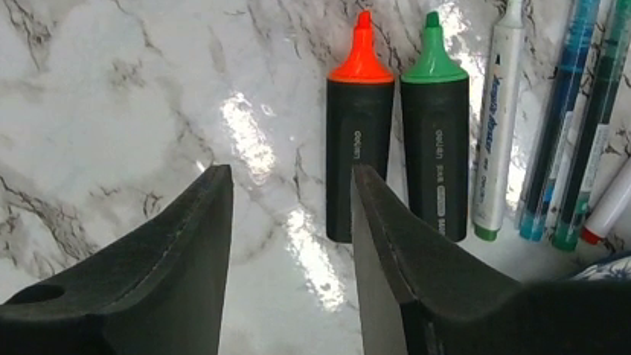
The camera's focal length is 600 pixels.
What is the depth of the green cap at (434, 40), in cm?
22.8
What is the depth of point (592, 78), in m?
0.246
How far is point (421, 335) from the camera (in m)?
0.053
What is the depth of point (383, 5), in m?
0.245
